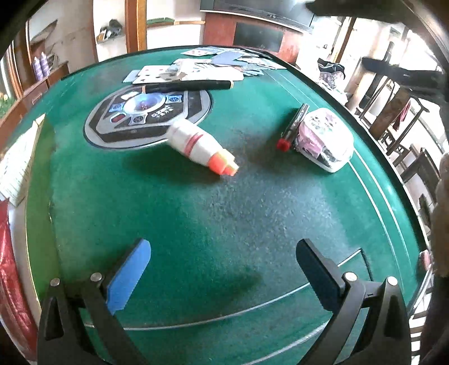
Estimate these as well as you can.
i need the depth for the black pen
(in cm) 22.9 cm.
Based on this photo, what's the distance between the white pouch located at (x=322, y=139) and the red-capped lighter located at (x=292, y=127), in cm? 4.2 cm.
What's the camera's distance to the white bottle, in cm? 14.4 cm.
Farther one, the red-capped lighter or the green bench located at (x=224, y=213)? The red-capped lighter.
